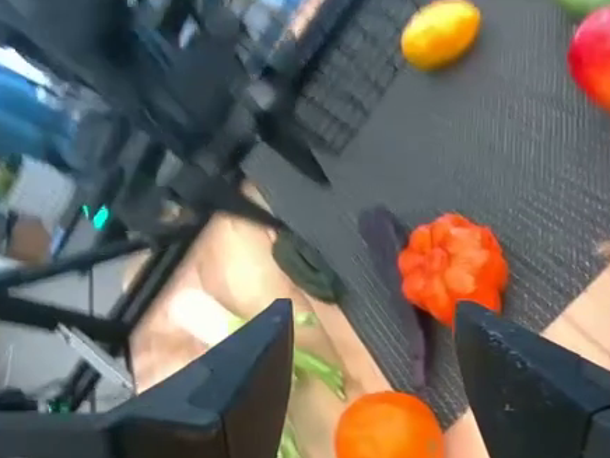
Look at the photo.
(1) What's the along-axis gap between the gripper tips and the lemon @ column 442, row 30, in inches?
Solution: 14.8 inches.
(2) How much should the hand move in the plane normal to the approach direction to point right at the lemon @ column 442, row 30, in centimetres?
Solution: Right: 9.0 centimetres, up: 9.2 centimetres.
